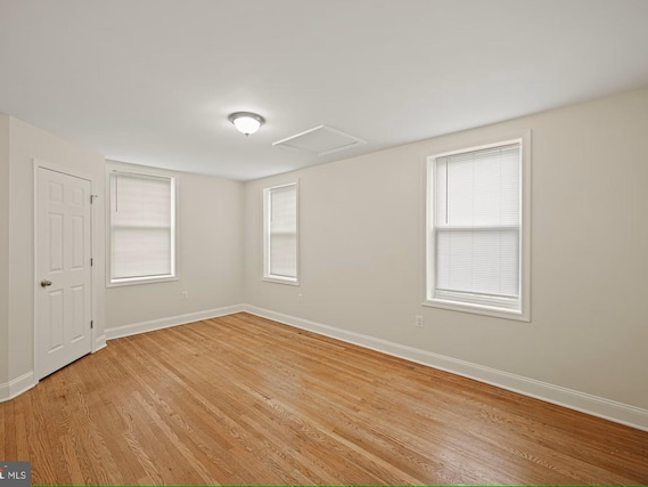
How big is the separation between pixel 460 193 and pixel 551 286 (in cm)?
121

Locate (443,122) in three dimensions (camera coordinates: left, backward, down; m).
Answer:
(-1.12, -2.95, -1.14)

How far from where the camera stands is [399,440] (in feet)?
7.01

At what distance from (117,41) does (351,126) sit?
6.38 ft

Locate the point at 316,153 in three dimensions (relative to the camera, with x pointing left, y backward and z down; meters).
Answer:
(0.11, -3.98, -1.16)

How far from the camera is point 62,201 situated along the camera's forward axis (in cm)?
321

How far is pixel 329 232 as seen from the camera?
4460mm

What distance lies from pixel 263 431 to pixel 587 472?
2012 mm

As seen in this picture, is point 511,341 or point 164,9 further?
point 511,341

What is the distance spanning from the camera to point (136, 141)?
3.42 m

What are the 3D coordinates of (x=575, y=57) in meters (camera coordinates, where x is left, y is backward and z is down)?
(-1.52, -1.92, -1.13)

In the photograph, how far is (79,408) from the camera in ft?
8.01

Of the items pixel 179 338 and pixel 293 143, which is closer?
pixel 293 143

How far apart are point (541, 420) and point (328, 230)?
3030 millimetres

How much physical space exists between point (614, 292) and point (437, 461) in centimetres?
186

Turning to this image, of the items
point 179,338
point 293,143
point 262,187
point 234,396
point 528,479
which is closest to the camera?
point 528,479

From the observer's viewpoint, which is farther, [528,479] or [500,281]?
[500,281]

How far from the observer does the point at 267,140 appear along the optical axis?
11.4ft

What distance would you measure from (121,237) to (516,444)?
503 cm

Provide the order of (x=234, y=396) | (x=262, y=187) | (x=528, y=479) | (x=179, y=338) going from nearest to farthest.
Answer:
(x=528, y=479) < (x=234, y=396) < (x=179, y=338) < (x=262, y=187)

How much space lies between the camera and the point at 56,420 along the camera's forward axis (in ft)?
7.50

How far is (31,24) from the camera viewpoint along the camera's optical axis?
60.7 inches

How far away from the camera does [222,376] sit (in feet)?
10.1
